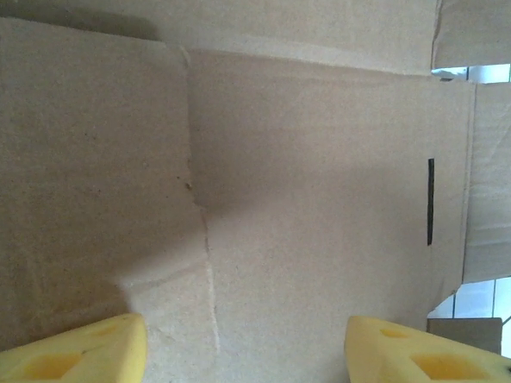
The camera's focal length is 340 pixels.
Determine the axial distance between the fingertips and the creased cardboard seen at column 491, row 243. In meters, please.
0.198 m forward.
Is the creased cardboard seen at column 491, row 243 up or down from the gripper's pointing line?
Down.
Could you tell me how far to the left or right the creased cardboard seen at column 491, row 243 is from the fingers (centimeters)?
23.1 cm right.
